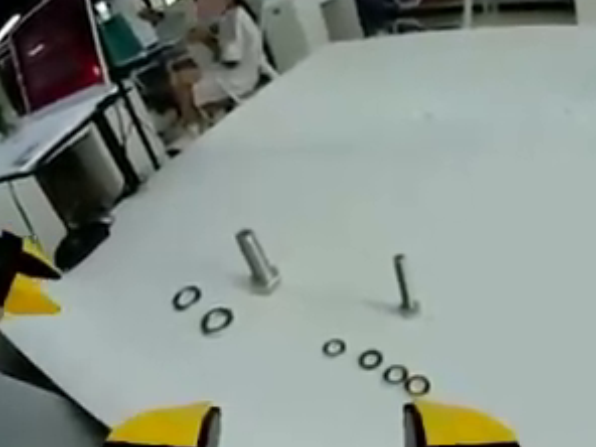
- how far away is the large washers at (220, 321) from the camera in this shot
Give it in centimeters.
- Somewhere near 40.7 cm.
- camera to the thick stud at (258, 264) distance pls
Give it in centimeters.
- 40.9 cm or so.
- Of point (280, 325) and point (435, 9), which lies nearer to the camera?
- It's point (280, 325).
